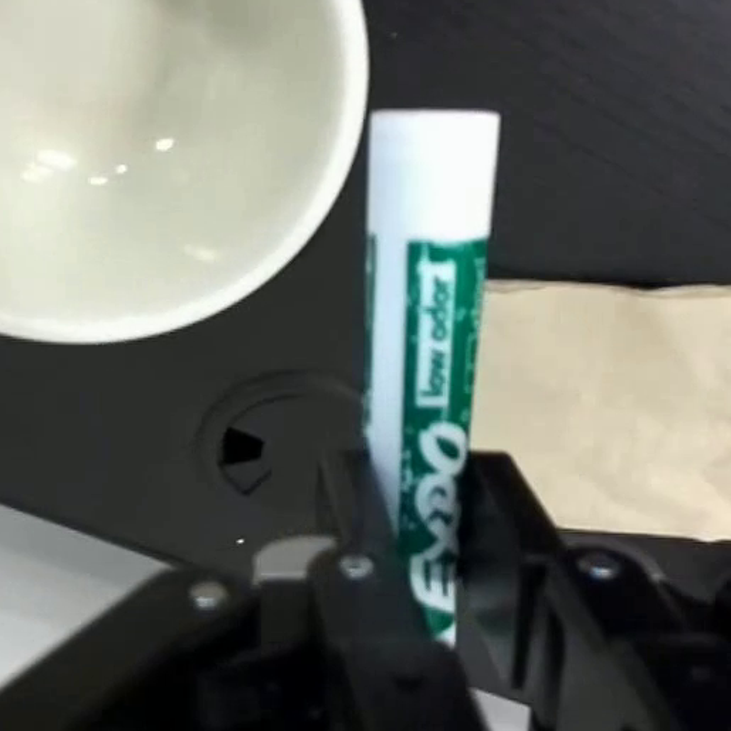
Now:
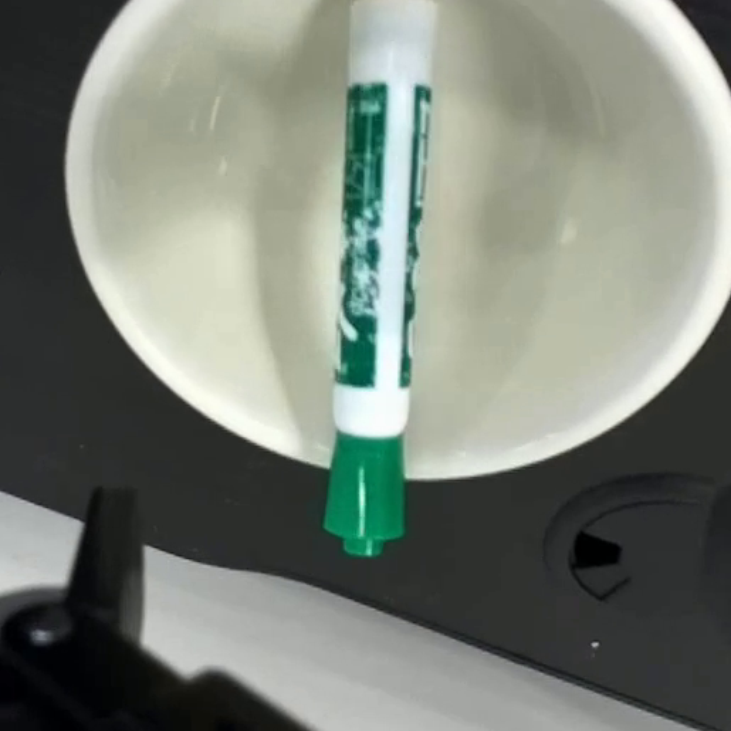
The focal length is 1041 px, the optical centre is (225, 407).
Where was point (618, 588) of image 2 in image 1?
[260, 482]
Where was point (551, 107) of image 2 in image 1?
[206, 1]
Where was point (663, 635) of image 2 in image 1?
[298, 525]
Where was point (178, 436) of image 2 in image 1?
out of view
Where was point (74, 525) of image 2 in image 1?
out of view
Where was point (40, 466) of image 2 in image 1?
out of view
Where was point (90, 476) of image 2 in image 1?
out of view
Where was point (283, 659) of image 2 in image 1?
out of view
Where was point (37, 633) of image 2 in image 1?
on the gripper
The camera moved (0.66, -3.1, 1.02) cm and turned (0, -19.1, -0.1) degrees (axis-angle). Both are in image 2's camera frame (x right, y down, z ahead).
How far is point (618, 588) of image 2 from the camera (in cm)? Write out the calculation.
In image 1: (260, 482)
Lens distortion: small
Corrected for the turn = (260, 482) rotated by (0, 19.1, 0.1) degrees = (625, 488)
Disparity in y = 488 - 588 = -100 px
Pixels from centre = 488 - 407 = 81 px
Depth = (focal length * move down - pixels from centre * move ahead) / disparity = (1041 * (-3.1) - 81 * 1.02) / (-100) = (-3227.1 - 82.62) / (-100) = -3309.72 / (-100) = 33.1 cm
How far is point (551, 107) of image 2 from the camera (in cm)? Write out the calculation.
In image 1: (206, 1)
Lens distortion: small
Corrected for the turn = (206, 1) rotated by (0, 19.1, 0.1) degrees = (565, -20)
Disparity in y = -20 - 107 = -127 px
Pixels from centre = -20 - 407 = -427 px
Depth = (focal length * move down - pixels from centre * move ahead) / disparity = (1041 * (-3.1) - (-427) * 1.02) / (-127) = (-3227.1 - (-435.54)) / (-127) = -2791.56 / (-127) = 22.0 cm
